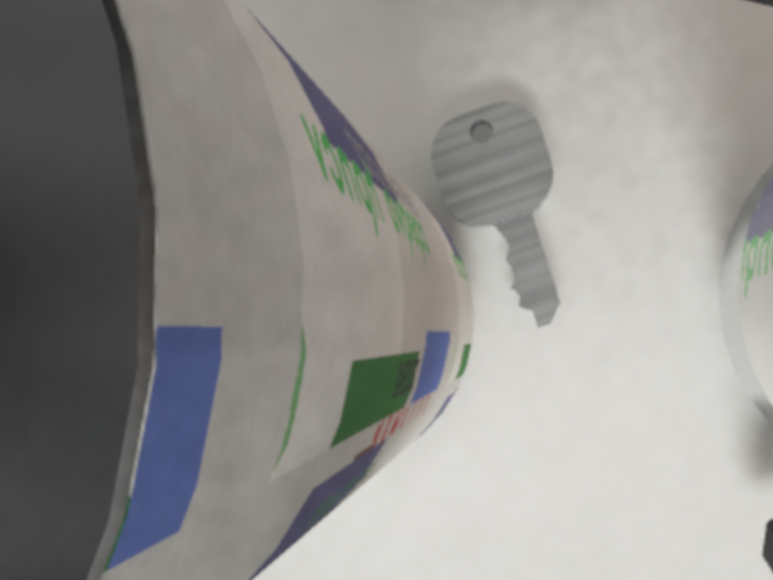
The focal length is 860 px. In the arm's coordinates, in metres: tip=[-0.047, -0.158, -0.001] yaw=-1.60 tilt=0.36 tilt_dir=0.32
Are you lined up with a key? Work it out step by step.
Key: at (501, 191)
Going straight down, the gripper lands at: (491, 523)
Gap right in the picture ≈ 0.003 m
Gap up in the picture ≈ 0.058 m
Picture right, in the arm's axes = (cos(yaw), sin(yaw)) = (cos(-1.60), sin(-1.60)) = (-0.029, -1.000)
Picture up, in the arm's axes = (-sin(yaw), cos(yaw)) = (1.000, -0.029)
Move = gap right * picture right + gap up * picture up = 0.003 * (-0.029, -1.000) + 0.058 * (1.000, -0.029) = (0.058, -0.005) m
New position = tip + move = (-0.047, -0.158) + (0.058, -0.005) = (0.011, -0.163) m
Length of the move = sqrt(0.058^2 + (-0.005)^2) = 0.058 m
Lined up (within 0.02 m)? 0.058 >= 0.02, so no
